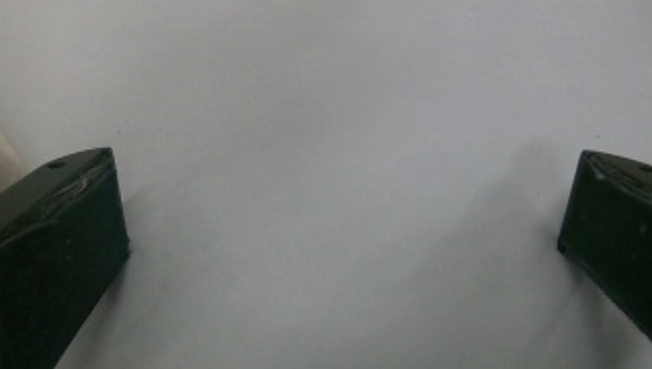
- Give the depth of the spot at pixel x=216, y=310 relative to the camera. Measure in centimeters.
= 8.8
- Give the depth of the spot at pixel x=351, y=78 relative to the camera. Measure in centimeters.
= 11.1
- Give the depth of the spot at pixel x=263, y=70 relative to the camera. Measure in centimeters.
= 11.0
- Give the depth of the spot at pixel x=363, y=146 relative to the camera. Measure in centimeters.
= 10.4
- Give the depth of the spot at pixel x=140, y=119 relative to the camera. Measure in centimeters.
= 10.3
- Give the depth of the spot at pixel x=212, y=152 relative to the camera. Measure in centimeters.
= 10.1
